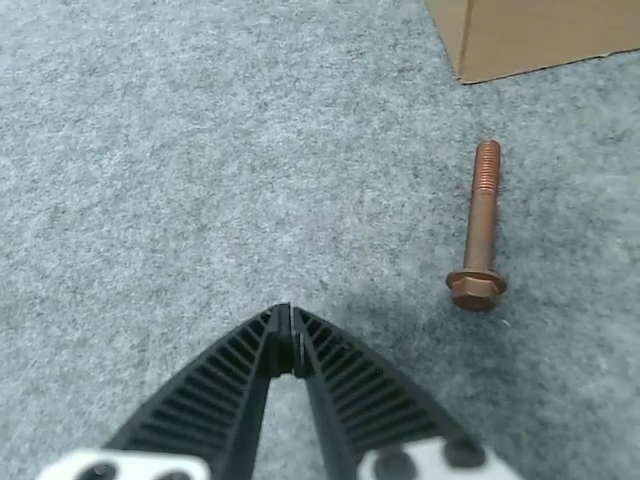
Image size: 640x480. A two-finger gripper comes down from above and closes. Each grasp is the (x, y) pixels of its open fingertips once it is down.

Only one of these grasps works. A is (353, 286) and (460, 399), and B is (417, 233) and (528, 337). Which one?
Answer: B

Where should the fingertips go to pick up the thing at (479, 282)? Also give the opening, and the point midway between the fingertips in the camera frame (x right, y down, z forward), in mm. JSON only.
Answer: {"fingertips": [[437, 212], [528, 231]], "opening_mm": 35, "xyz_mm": [65, -8, 181]}

